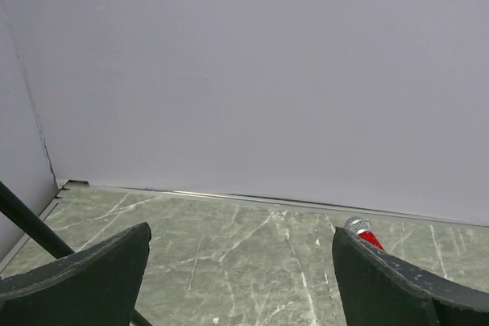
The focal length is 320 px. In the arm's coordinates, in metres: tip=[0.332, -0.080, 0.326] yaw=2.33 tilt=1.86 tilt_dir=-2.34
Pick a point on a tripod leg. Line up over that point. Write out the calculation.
Tripod leg: pixel (9, 203)
Going straight down, the gripper lands: below the picture
Error right in the picture: about -0.149 m
Error up in the picture: about 0.051 m
Picture right, in the arm's axes = (cos(yaw), sin(yaw)) = (cos(2.33), sin(2.33)) = (-0.688, 0.725)
Picture up, in the arm's axes = (-sin(yaw), cos(yaw)) = (-0.725, -0.688)
Move = error right * picture right + error up * picture up = -0.149 * (-0.688, 0.725) + 0.051 * (-0.725, -0.688) = (0.066, -0.143) m
Goal = tip + move = (0.332, -0.080) + (0.066, -0.143) = (0.398, -0.223) m
Length of the move = sqrt(0.066^2 + (-0.143)^2) = 0.157 m
Lined up already (within 0.02 m)? 0.157 >= 0.02, so no
